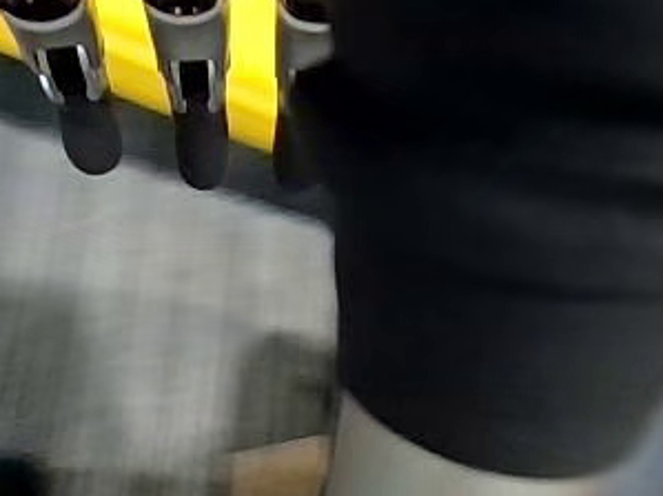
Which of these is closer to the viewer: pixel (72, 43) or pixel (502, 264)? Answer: pixel (502, 264)
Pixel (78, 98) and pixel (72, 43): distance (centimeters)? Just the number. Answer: 1.6
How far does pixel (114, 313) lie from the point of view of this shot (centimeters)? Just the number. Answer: 56.4
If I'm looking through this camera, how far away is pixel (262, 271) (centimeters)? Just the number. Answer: 65.3
